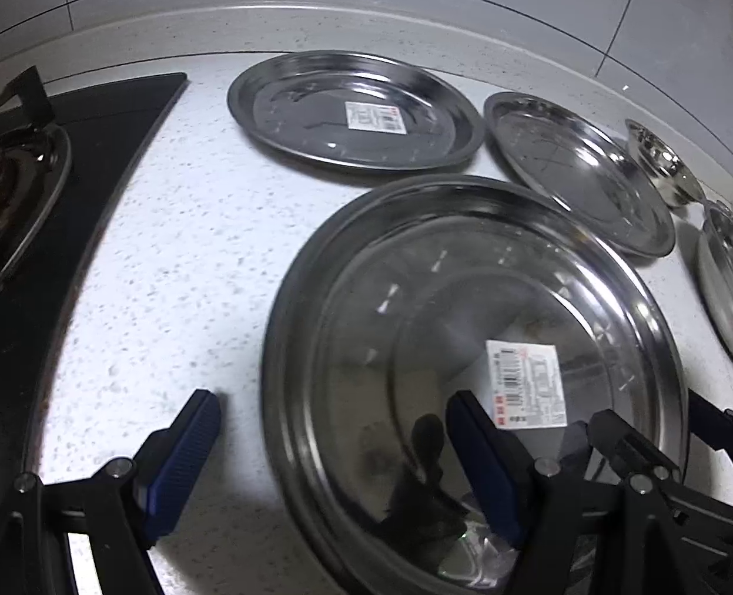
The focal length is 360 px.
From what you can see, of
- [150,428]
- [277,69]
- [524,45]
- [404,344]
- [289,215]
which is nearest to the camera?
[150,428]

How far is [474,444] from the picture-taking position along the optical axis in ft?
0.310

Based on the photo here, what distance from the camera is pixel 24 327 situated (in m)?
0.105

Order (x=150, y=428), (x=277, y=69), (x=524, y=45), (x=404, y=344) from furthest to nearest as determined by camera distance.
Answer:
(x=524, y=45) > (x=277, y=69) > (x=404, y=344) > (x=150, y=428)

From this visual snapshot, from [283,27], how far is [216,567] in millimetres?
383

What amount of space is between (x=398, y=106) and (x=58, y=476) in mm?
301

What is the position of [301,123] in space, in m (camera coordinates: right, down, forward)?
(-0.040, -0.113, 0.214)

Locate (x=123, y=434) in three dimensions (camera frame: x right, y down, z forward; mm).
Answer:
(-86, 50, 102)

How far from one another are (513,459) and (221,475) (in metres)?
0.091

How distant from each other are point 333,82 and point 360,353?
0.223 metres

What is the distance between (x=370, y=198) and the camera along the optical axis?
0.496 ft

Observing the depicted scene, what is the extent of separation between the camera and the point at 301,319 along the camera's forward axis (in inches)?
4.83

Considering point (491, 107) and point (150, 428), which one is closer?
point (150, 428)

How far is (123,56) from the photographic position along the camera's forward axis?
0.802 feet

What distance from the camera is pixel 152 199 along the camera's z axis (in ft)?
0.525

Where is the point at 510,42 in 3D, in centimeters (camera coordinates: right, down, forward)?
(15.7, -26.2, 28.6)

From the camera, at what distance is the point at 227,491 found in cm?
10.2

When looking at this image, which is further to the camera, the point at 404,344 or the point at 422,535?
the point at 404,344

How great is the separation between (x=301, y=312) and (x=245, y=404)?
0.039 m

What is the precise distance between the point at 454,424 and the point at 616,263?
0.140m

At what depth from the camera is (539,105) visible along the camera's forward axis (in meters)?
0.277

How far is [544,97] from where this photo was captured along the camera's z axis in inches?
13.05
